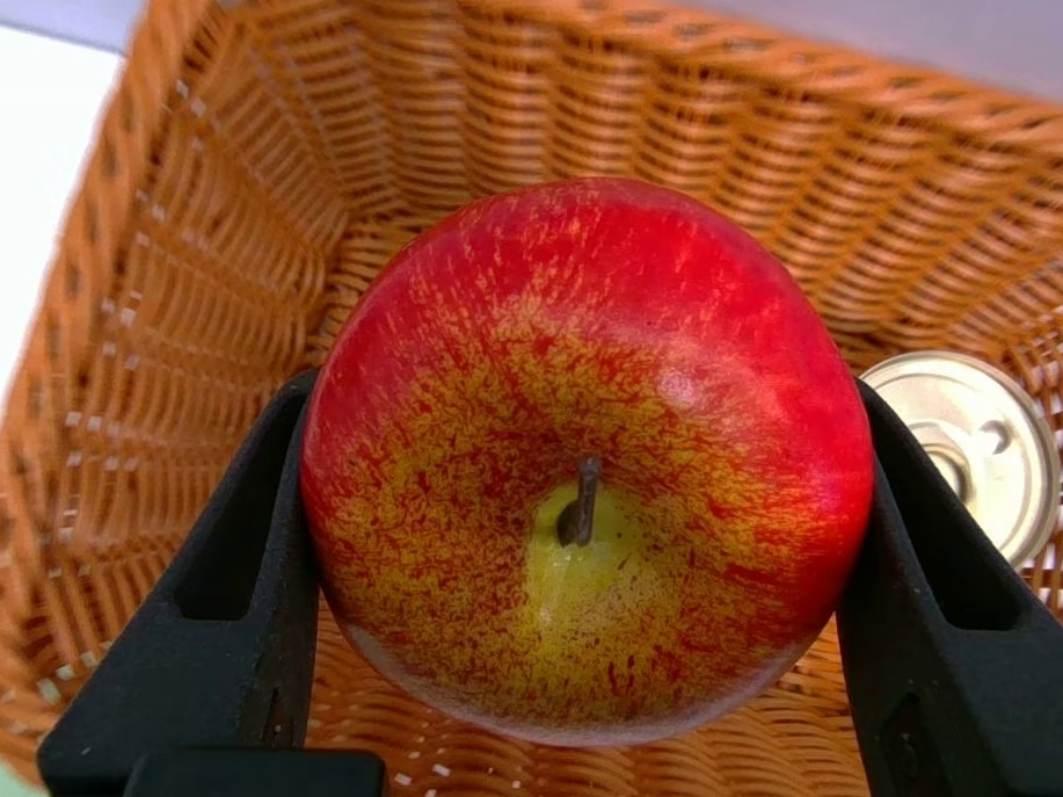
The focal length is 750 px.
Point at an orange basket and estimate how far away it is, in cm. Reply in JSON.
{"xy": [999, 227], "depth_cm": 20.1}
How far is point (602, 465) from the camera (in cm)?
8.3
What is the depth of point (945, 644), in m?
0.07
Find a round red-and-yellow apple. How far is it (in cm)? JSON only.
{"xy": [582, 334], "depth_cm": 7.8}
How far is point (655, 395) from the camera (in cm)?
7.8
